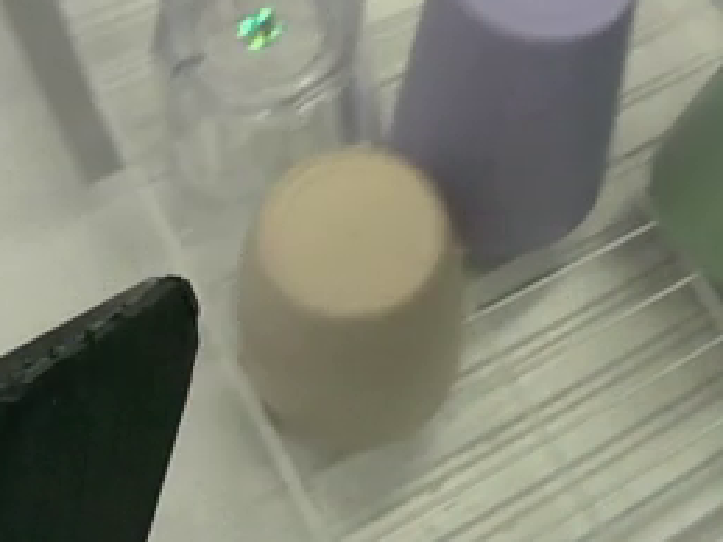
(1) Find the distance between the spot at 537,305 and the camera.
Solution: 45.8 centimetres
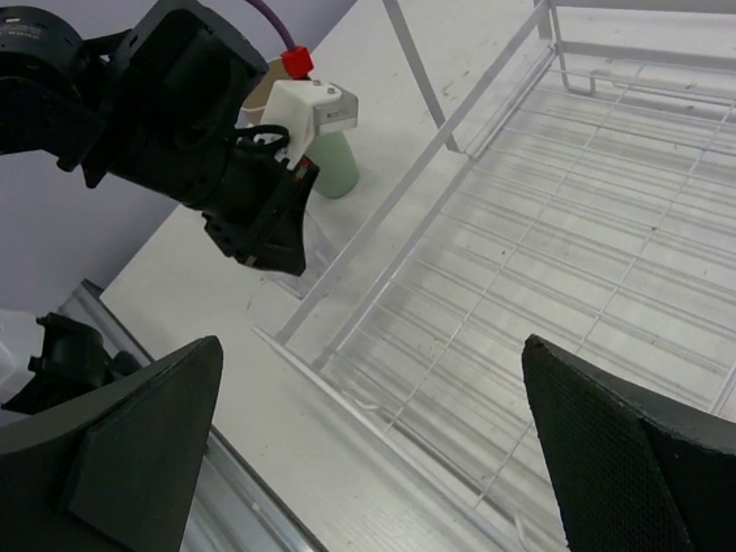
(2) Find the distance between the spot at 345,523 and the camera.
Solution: 40.2 centimetres
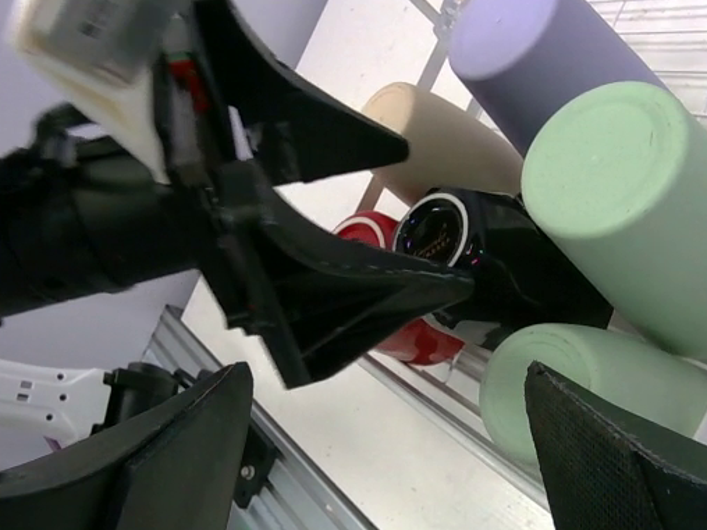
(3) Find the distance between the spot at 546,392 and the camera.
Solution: 12.0 centimetres
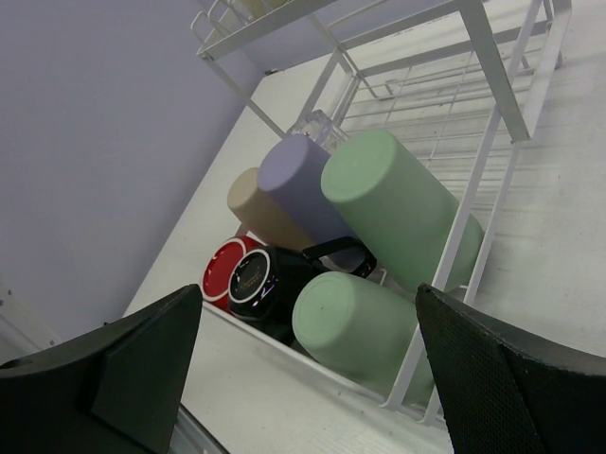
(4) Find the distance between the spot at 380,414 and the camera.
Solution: 32.9 centimetres
